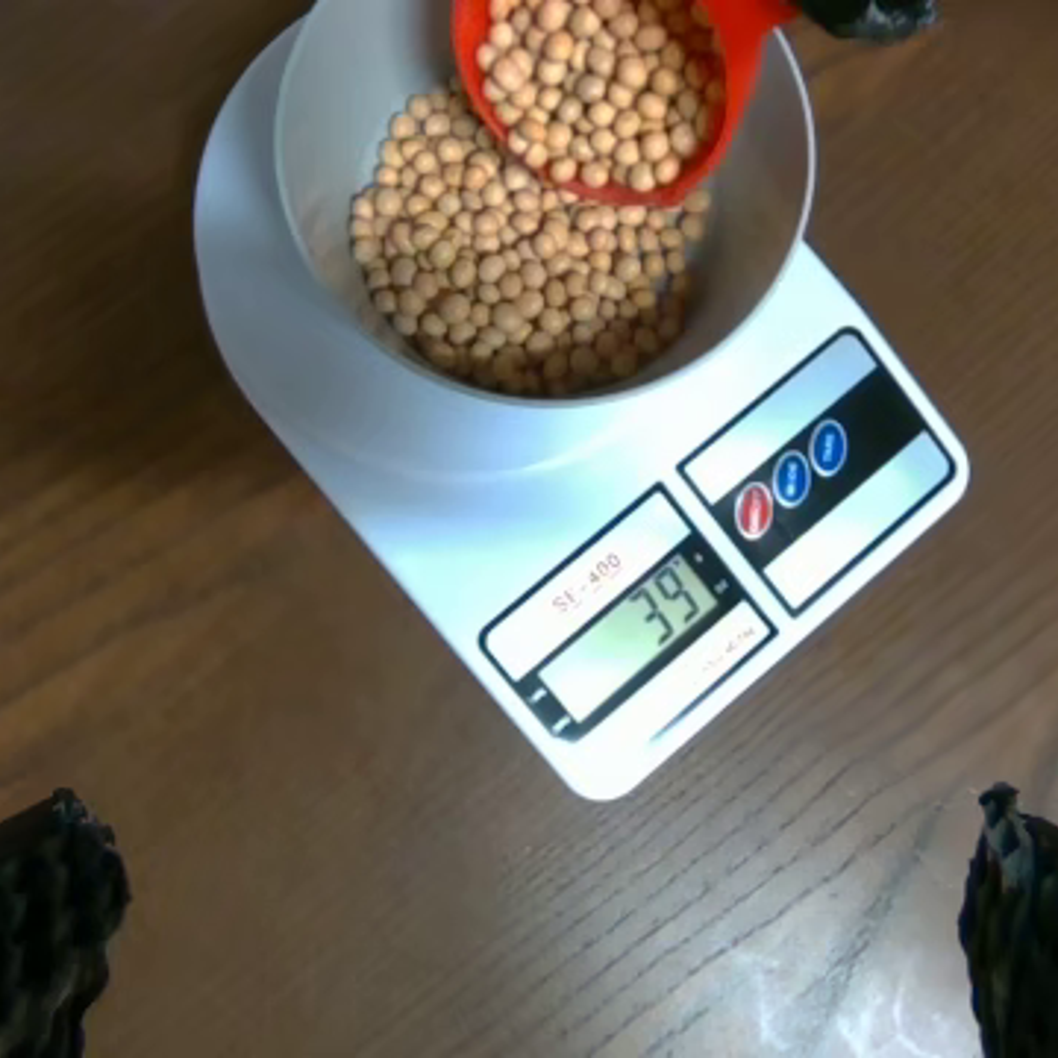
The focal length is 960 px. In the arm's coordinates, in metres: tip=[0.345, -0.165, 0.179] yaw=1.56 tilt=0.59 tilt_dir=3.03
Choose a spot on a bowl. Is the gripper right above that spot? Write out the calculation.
Bowl: at (310, 148)
Spot straight below the gripper: (503, 732)
Gap right in the image ≈ -0.048 m
Gap up in the image ≈ 0.136 m
Image right, in the arm's axes = (cos(yaw), sin(yaw)) = (cos(1.56), sin(1.56)) = (0.011, 1.000)
Image up, in the arm's axes = (-sin(yaw), cos(yaw)) = (-1.000, 0.011)
Move = gap right × image right + gap up × image up = -0.048 × (0.011, 1.000) + 0.136 × (-1.000, 0.011) = (-0.137, -0.047) m
Target = tip + move = (0.345, -0.165) + (-0.137, -0.047) = (0.208, -0.212) m
Length of the move = √((-0.137)² + (-0.047)²) = 0.145 m
Lined up (within 0.02 m)? 0.145 ≥ 0.02, so no
